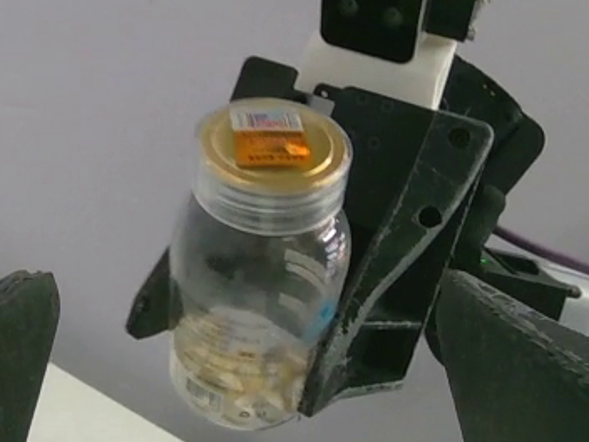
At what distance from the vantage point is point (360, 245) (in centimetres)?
25.8

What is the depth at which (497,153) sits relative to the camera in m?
0.332

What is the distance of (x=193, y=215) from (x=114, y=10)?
18.39 inches

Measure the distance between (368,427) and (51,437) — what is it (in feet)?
1.120

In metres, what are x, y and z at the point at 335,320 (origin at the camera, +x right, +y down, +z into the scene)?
(0.012, 0.029, 0.194)

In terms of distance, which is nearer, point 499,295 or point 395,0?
point 499,295

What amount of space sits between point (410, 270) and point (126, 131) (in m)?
0.425

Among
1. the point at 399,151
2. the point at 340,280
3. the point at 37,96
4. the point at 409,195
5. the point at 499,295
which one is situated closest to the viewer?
the point at 499,295

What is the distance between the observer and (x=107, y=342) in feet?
2.166

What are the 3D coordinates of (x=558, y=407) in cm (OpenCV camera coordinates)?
(3.6, 2.6, 9.4)

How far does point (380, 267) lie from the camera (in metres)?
0.212

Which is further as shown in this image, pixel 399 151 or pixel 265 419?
pixel 399 151

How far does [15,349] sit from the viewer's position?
12.2cm

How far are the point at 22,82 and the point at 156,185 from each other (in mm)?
154

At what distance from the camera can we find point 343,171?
0.162m

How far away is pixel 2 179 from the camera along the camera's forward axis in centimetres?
60.2

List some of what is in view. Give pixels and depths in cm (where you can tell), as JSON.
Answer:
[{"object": "pills", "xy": [241, 374], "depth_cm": 18.5}, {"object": "clear plastic pill bottle", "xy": [258, 282]}]

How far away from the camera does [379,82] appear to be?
27.0cm
